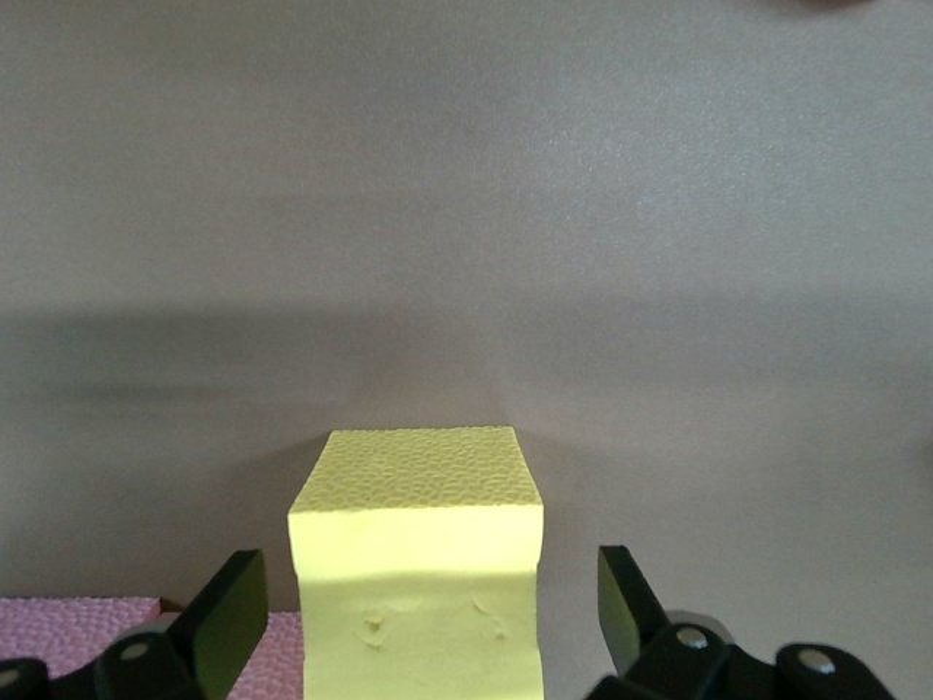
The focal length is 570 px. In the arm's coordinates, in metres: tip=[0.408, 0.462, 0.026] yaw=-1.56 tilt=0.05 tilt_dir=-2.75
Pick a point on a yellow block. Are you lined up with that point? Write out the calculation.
Yellow block: pixel (419, 576)
Spot straight below the gripper: (432, 557)
Offset right in the image ≈ -0.001 m
Offset up in the image ≈ 0.013 m (measured in the arm's xy plane; from this camera angle, the point appears below the landing spot)
Image right, in the arm's axes = (cos(yaw), sin(yaw)) = (cos(-1.56), sin(-1.56)) = (0.011, -1.000)
Image up, in the arm's axes = (-sin(yaw), cos(yaw)) = (1.000, 0.011)
Move = offset right · image right + offset up · image up = -0.001 · (0.011, -1.000) + 0.013 · (1.000, 0.011) = (0.013, 0.001) m
Goal = tip + move = (0.408, 0.462) + (0.013, 0.001) = (0.421, 0.463) m
Distance to move = √(0.013² + 0.001²) = 0.013 m
Lined up (within 0.02 m)? 0.013 < 0.02, so yes
